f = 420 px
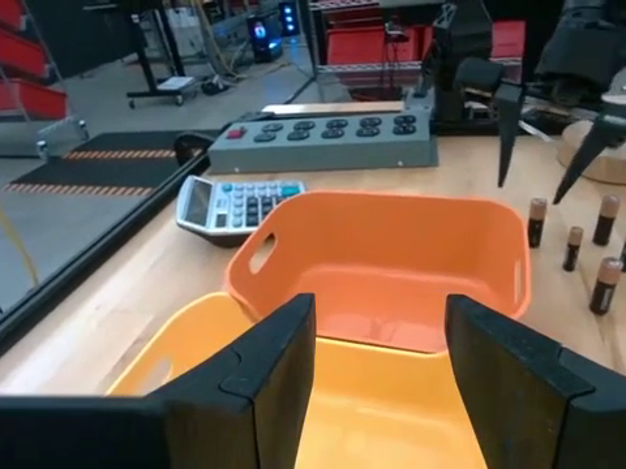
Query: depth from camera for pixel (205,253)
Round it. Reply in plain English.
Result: Pixel (205,253) sits about 49 centimeters away.
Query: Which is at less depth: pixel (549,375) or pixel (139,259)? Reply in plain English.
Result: Pixel (549,375), it seems.
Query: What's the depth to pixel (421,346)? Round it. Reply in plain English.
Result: That's 32 centimeters.
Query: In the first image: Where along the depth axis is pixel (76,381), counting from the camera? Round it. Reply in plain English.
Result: Depth: 36 centimeters.
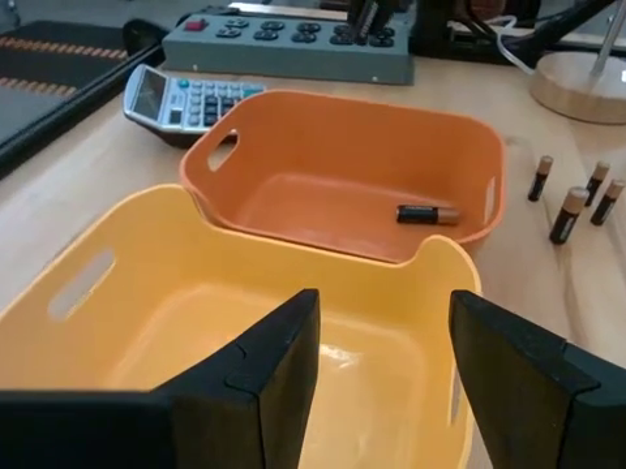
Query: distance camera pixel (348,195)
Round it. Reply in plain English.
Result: Looks like 38 centimeters.
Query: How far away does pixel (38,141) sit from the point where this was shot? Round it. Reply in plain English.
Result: Maybe 46 centimeters.
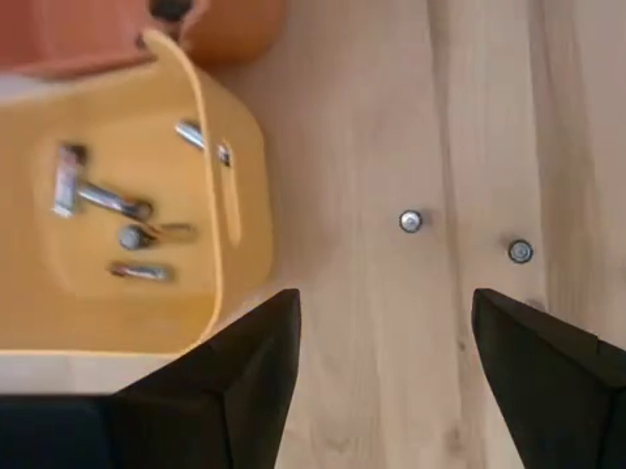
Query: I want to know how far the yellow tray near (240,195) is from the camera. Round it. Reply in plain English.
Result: 22 centimeters from the camera.
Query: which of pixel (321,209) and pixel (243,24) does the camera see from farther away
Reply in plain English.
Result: Pixel (321,209).
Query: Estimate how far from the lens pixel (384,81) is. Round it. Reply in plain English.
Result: Its depth is about 23 centimeters.
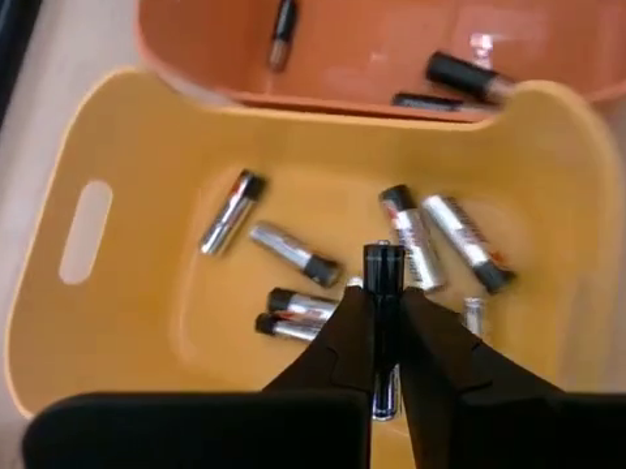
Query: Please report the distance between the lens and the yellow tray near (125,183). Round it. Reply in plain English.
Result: Depth: 22 centimeters.
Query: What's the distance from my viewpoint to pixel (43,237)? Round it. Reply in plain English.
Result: 19 centimeters, roughly.
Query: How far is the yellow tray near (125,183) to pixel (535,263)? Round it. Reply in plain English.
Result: It comes to 19 centimeters.
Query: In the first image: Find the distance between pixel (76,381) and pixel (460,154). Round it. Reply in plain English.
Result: About 53 centimeters apart.
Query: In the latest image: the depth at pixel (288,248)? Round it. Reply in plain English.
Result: The camera is 21 centimeters from pixel (288,248).
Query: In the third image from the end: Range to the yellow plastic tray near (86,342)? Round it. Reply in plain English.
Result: I'd say 25 centimeters.
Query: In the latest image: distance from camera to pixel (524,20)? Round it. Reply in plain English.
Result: Its depth is about 19 centimeters.
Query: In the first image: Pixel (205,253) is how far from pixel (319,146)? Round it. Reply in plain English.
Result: ~23 centimeters
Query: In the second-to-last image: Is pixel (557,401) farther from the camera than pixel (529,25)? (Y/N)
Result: N
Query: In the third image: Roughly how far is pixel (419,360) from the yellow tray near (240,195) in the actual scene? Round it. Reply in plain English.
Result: I'd say 13 centimeters.
